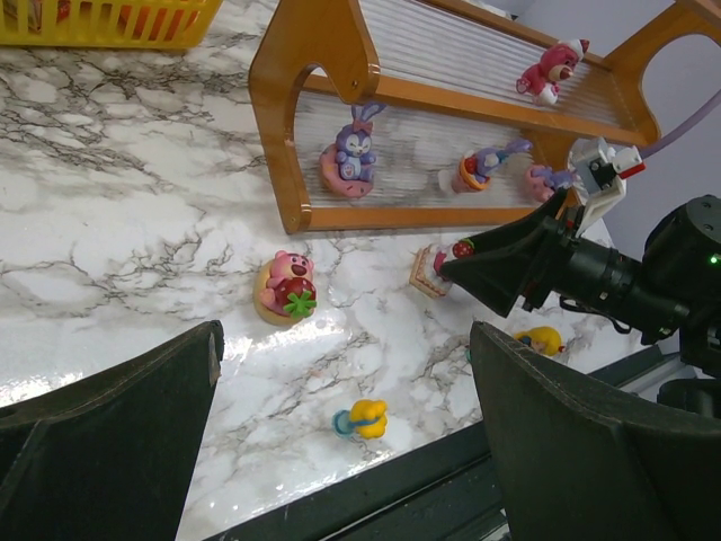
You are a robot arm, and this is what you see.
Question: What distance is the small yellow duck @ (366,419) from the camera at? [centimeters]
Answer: 34.5 centimeters

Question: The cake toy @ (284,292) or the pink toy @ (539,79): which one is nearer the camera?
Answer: the cake toy

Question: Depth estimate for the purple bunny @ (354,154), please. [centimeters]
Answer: 43.3 centimeters

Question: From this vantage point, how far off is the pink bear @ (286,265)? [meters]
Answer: 0.372 meters

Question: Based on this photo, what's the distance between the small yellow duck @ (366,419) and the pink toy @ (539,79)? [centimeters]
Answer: 36.1 centimeters

